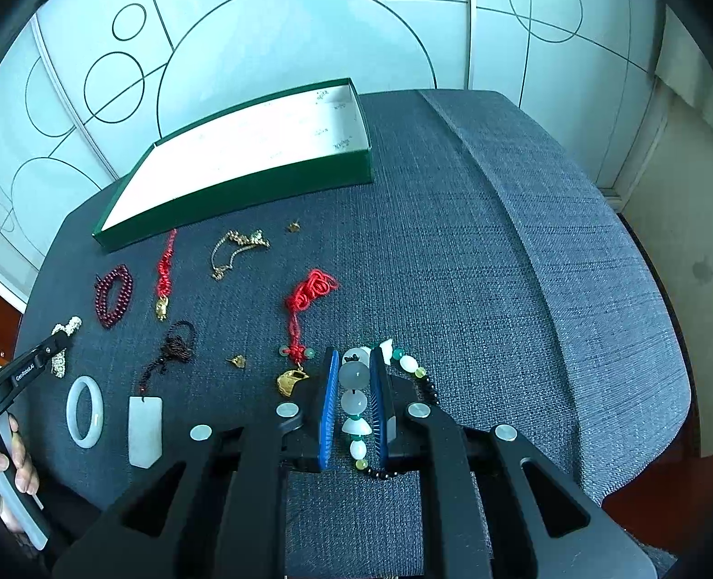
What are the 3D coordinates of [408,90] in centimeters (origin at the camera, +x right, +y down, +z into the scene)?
(7.9, -29.7, 33.7)

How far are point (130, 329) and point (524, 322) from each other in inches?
11.96

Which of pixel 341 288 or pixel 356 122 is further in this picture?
pixel 356 122

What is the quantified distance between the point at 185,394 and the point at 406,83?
19.80 inches

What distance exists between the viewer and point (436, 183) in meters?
0.220

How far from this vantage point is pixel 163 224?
23.0cm

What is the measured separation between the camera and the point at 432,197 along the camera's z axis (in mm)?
212

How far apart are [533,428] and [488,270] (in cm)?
10.5

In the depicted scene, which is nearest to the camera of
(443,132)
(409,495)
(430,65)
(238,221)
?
(409,495)

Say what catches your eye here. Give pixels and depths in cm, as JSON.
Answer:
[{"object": "grey fabric seat", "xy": [514, 230], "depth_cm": 18.6}]

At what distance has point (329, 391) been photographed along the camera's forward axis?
9.0cm

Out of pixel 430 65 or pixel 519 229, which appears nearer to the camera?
pixel 519 229

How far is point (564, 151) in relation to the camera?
23.8 cm

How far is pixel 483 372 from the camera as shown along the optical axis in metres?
0.141

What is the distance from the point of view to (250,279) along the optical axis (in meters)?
0.192

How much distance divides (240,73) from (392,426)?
1.584 feet

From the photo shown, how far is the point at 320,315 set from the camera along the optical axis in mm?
172

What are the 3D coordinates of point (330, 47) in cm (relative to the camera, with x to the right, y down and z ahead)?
(-3.9, -36.1, 30.1)
